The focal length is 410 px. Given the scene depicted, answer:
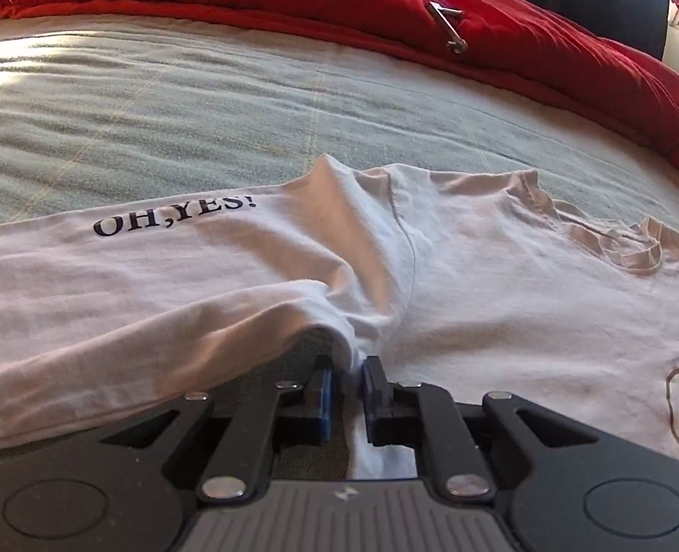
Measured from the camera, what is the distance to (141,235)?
194 millimetres

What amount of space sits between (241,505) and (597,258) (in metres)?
0.317

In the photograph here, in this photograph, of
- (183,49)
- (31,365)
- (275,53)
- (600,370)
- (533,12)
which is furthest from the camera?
(533,12)

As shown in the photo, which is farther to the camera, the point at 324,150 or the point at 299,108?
the point at 299,108

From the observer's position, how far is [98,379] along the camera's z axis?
0.126 m

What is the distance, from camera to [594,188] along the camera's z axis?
0.389m

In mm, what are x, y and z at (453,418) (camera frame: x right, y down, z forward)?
(25, 32, 86)

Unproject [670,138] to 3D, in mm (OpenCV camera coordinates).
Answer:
(669, -274, 603)

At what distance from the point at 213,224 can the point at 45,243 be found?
9.3 centimetres

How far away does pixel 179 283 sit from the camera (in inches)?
7.03

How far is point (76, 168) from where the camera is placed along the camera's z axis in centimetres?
22.4

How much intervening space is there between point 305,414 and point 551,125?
1.862ft

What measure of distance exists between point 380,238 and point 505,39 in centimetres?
53.4

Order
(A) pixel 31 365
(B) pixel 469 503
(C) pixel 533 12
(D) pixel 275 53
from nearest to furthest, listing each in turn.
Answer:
(B) pixel 469 503, (A) pixel 31 365, (D) pixel 275 53, (C) pixel 533 12

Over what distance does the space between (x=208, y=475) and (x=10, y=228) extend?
0.199 meters

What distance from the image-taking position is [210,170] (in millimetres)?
254

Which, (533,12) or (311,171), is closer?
(311,171)

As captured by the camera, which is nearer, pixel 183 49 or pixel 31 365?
pixel 31 365

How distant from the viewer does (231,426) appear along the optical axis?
0.080m

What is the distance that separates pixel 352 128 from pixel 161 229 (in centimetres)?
20.1

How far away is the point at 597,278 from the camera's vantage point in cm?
26.0

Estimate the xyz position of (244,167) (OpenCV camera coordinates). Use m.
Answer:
(-0.064, -0.073, 0.266)

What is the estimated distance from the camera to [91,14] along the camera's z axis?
485 mm
